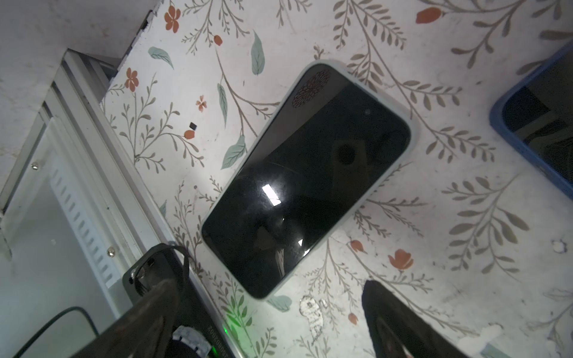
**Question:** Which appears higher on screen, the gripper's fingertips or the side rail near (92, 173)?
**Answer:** The side rail near (92, 173)

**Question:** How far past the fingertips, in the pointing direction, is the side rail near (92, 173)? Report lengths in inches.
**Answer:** About 5.4 in

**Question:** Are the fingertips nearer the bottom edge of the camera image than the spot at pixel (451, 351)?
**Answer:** No

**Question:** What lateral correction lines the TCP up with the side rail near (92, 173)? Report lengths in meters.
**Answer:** 0.187 m left

